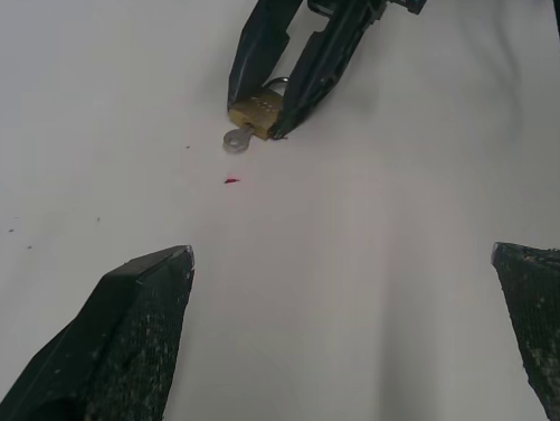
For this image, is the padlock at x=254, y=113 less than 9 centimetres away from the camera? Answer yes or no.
no
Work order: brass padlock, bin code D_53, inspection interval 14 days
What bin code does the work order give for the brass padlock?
The bin code is D_53.
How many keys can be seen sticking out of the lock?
There is one key.
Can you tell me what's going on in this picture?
A black robotic gripper is holding a brass padlock with a key in it over a white surface, while two dark jaws show at the lower edges of the view.
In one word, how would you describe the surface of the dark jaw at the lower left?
Scuffed
